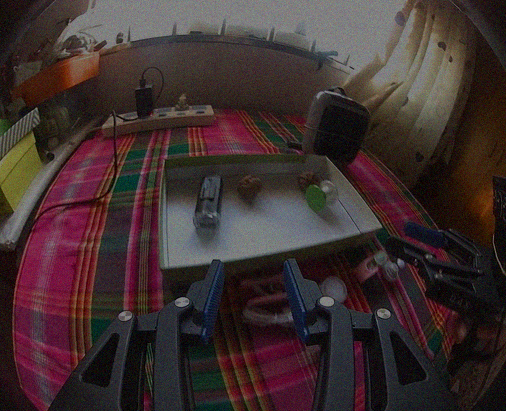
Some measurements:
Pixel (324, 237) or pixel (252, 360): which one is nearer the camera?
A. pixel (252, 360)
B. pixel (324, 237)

A.

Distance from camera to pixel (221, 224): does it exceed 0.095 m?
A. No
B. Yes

B.

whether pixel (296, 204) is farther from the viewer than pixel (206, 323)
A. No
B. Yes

B.

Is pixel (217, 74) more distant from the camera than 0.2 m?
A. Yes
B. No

A.

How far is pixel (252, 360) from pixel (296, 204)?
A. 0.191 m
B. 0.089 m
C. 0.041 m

A.

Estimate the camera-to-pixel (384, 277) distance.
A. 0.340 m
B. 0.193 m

B.

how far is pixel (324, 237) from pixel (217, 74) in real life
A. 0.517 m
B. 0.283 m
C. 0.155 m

A.

